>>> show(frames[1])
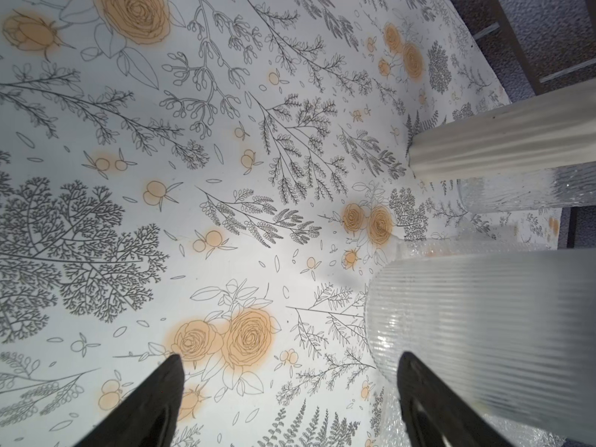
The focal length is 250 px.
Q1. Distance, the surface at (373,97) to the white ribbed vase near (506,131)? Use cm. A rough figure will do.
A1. 12 centimeters

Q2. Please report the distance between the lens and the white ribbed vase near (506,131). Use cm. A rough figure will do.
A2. 23 centimeters

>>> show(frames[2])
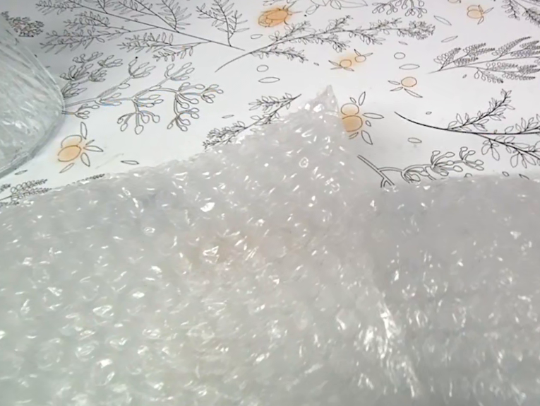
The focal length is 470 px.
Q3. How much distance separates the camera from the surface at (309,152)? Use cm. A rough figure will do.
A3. 23 centimeters

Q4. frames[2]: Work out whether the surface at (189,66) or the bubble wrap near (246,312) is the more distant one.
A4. The surface at (189,66)

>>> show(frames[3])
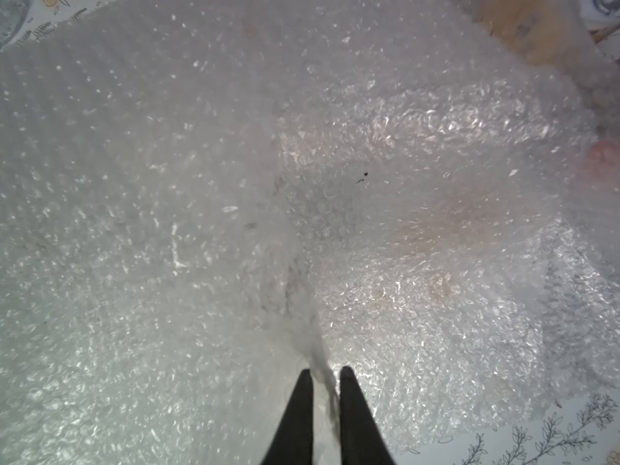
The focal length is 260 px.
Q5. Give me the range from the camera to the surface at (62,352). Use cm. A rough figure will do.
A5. 19 centimeters

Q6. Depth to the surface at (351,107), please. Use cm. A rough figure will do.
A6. 19 centimeters

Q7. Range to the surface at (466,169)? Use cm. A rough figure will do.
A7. 18 centimeters

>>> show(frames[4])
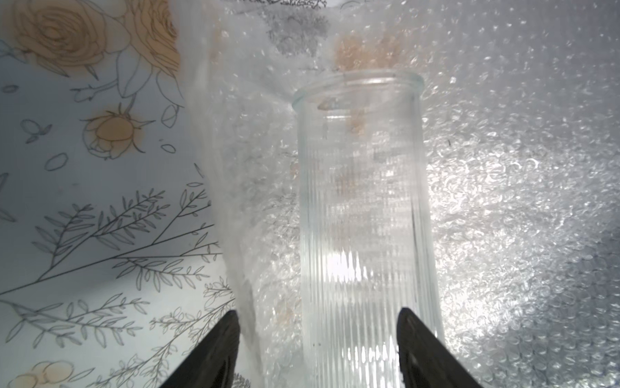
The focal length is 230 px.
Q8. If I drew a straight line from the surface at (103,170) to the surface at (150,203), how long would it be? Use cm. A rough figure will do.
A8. 2 centimeters

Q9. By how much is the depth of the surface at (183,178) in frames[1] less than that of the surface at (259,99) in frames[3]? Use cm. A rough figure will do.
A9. 3 centimeters

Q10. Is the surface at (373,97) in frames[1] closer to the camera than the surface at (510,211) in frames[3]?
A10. Nope

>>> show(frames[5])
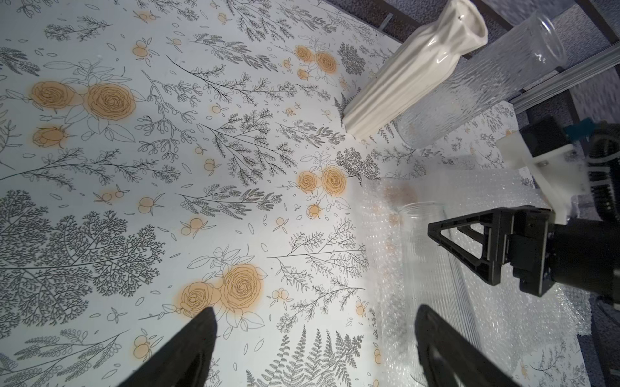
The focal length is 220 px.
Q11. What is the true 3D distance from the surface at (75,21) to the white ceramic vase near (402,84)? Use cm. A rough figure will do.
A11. 35 centimeters

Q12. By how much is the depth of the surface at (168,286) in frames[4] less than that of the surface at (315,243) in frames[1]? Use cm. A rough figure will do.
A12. 11 centimeters

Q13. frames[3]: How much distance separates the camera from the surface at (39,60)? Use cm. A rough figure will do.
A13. 21 centimeters

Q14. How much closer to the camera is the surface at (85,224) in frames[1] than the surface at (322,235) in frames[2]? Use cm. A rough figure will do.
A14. 7 centimeters

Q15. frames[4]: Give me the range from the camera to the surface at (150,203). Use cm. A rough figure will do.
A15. 11 centimeters

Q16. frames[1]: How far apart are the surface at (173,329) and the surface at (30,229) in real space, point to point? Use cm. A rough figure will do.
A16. 9 centimeters

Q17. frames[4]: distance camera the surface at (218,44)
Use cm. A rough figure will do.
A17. 12 centimeters

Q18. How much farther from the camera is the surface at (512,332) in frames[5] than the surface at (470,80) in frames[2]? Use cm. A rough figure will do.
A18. 15 centimeters

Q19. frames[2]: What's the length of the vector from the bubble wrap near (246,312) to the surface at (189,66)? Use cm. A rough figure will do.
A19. 16 centimeters

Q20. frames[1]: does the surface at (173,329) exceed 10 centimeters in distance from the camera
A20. Yep

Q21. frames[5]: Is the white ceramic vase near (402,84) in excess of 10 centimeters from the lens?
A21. Yep

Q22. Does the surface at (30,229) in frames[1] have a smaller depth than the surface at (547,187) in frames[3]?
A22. Yep

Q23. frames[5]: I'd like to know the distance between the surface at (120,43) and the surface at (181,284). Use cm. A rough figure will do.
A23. 25 centimeters

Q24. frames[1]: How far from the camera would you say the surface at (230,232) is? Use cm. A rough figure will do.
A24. 18 centimeters

